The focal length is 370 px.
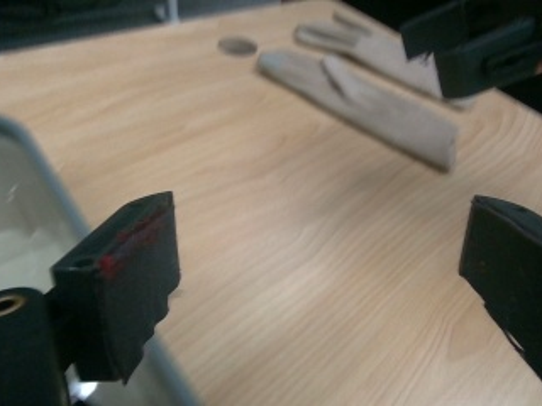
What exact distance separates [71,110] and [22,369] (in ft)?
1.120

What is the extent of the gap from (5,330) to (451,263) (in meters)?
0.286

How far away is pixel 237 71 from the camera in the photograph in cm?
42.1

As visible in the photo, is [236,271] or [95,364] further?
[236,271]

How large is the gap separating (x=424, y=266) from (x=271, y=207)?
0.410 feet

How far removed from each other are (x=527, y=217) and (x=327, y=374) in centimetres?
16.6

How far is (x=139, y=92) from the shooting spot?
37.1cm

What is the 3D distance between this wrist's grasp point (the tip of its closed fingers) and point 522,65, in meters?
0.126

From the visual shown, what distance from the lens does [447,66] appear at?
166mm

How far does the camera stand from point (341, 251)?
273mm

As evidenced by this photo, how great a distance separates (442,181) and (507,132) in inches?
5.76

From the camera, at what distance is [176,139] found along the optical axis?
13.06 inches

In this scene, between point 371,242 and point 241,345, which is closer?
point 241,345

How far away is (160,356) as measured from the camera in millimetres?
125

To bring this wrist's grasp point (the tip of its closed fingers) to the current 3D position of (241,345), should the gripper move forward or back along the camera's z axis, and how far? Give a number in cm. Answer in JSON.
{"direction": "forward", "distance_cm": 10.6}

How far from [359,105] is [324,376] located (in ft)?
0.894

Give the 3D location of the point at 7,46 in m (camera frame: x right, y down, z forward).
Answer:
(-1.006, -0.599, 1.439)

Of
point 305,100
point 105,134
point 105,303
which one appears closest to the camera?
point 105,303

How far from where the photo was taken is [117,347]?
0.069 metres

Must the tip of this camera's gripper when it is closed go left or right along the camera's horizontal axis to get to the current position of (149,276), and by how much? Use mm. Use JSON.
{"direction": "left", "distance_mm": 41}

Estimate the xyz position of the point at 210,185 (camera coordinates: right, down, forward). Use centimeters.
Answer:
(-4.8, -1.4, 30.1)

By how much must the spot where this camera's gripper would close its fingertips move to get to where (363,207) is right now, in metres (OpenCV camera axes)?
(0.063, -0.004, 0.193)

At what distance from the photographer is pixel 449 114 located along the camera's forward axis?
421mm

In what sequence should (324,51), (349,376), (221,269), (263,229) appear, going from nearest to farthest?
1. (349,376)
2. (221,269)
3. (263,229)
4. (324,51)

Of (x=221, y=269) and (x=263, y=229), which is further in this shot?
(x=263, y=229)

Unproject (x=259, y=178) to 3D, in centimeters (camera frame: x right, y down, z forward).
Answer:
(-0.9, -2.1, 31.3)

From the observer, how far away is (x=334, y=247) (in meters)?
0.274
